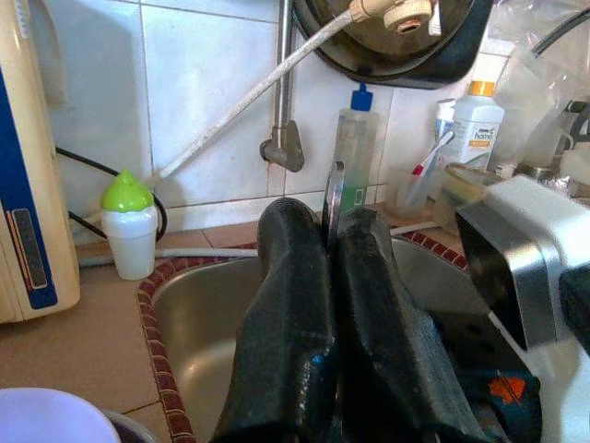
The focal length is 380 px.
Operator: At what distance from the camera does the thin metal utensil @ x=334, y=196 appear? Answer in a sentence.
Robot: The camera's distance to the thin metal utensil @ x=334, y=196 comes out to 3.7in.
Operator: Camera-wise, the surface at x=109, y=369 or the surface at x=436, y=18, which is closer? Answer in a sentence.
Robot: Between the surface at x=109, y=369 and the surface at x=436, y=18, the one more in the foreground is the surface at x=109, y=369.
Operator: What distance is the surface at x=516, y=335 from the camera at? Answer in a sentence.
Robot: The depth at the surface at x=516, y=335 is 4.6in.
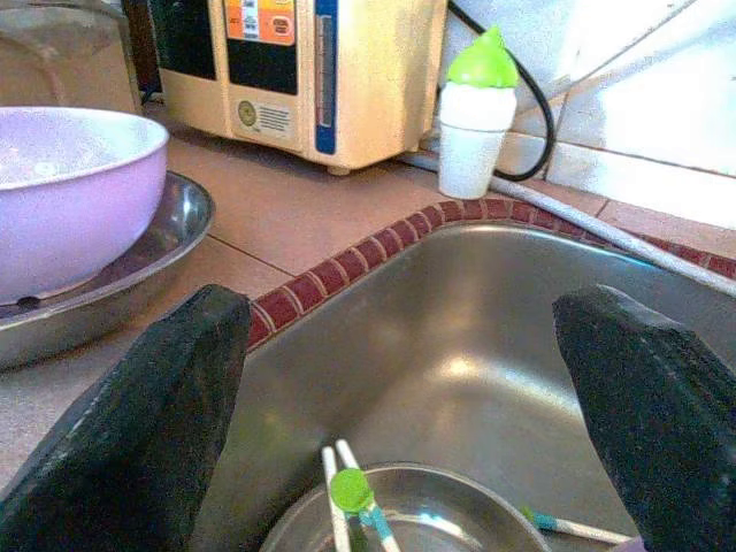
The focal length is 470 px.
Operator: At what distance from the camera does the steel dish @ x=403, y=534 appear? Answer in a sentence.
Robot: The camera's distance to the steel dish @ x=403, y=534 comes out to 10.4in.
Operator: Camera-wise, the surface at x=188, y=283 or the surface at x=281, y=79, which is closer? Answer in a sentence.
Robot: Between the surface at x=188, y=283 and the surface at x=281, y=79, the one more in the foreground is the surface at x=188, y=283.
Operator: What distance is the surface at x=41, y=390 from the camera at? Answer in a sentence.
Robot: The depth at the surface at x=41, y=390 is 6.5in.
